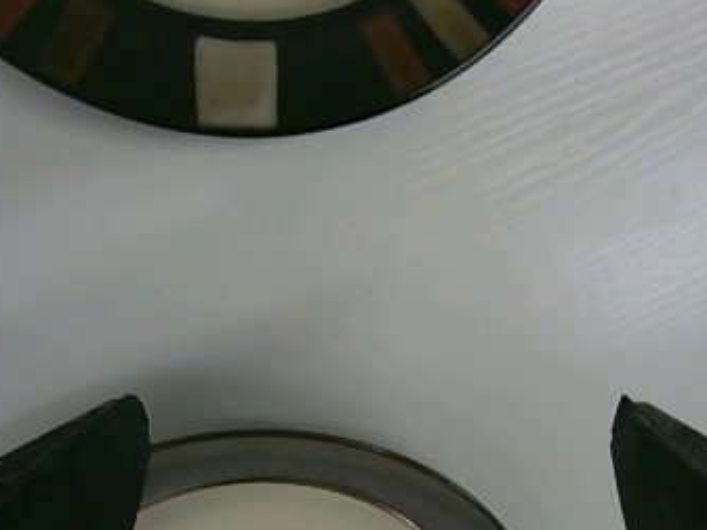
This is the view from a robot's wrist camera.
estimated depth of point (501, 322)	296 mm
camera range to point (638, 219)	291 mm
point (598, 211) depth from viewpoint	289 mm
